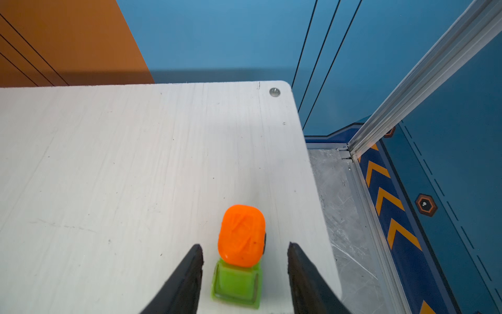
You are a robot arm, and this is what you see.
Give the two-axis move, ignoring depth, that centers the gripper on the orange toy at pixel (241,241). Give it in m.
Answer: left by 0.001 meters, up by 0.006 meters
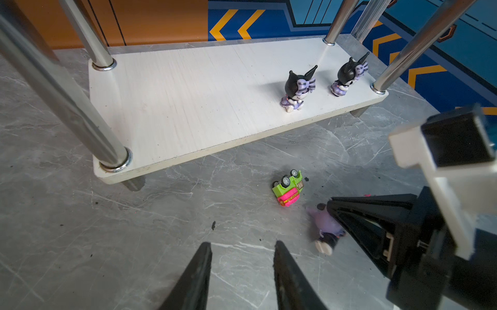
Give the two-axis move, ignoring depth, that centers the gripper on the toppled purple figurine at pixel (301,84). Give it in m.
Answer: right by 0.082 meters, up by 0.058 meters
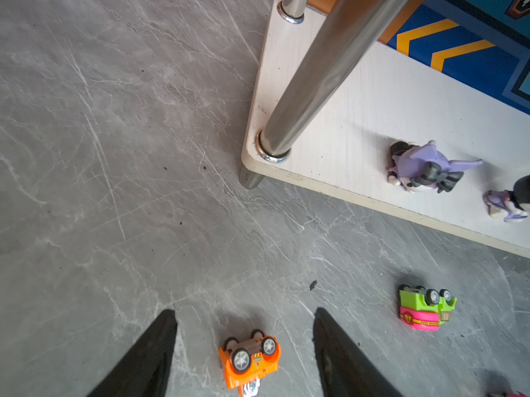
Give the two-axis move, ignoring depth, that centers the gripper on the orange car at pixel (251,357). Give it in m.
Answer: right by 0.006 meters, down by 0.081 meters
